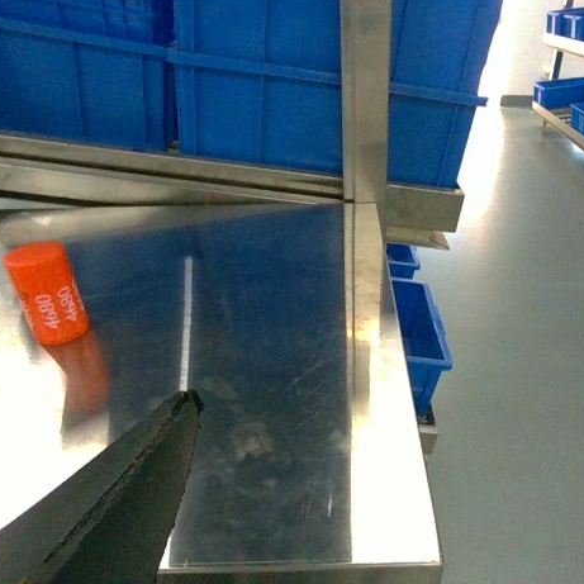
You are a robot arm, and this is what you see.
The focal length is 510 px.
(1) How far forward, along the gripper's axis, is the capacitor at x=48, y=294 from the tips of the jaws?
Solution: Roughly 298 mm.
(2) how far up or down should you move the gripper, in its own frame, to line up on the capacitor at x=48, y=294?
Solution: The gripper should go 153 mm down.
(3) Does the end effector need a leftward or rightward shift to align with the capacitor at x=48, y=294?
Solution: From what I can see, left.
